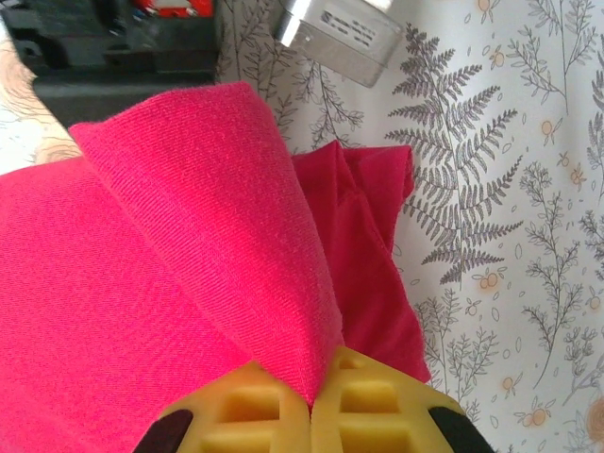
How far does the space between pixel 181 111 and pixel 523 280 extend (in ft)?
0.846

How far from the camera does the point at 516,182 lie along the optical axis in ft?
0.785

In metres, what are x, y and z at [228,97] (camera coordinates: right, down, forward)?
(-0.015, -0.025, 0.072)

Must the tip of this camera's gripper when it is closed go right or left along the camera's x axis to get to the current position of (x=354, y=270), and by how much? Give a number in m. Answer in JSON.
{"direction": "right", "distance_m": 0.026}

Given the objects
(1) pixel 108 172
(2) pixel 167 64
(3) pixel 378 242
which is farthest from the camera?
(3) pixel 378 242

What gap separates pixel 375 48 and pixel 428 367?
199mm

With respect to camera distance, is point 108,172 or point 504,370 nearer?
point 108,172

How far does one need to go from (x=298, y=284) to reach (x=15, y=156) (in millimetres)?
174

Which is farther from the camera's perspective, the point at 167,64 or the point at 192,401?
the point at 167,64

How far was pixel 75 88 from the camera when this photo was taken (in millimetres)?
124

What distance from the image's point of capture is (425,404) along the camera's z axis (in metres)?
0.064

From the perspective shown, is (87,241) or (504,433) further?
(504,433)

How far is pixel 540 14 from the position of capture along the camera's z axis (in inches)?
8.98

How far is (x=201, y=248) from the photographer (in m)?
0.067

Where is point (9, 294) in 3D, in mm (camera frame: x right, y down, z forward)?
(-73, 17, 90)

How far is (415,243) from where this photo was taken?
0.745 feet

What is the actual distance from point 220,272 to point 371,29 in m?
0.102

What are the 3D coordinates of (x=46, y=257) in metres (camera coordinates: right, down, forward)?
(-0.064, 0.008, 0.090)

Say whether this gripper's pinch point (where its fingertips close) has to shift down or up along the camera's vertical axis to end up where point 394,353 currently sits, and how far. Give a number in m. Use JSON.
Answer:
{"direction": "down", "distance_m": 0.037}

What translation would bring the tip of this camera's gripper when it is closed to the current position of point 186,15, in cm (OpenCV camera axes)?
(-3.3, -9.3, 0.6)

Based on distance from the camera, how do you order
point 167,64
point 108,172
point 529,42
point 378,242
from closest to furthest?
point 108,172
point 167,64
point 378,242
point 529,42

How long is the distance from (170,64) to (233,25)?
0.255 feet

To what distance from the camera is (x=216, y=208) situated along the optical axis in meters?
0.067

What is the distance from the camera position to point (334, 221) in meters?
0.191

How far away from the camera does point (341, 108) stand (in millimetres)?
206

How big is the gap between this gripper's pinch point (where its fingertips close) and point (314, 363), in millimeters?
24

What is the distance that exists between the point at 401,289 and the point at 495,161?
10.5cm
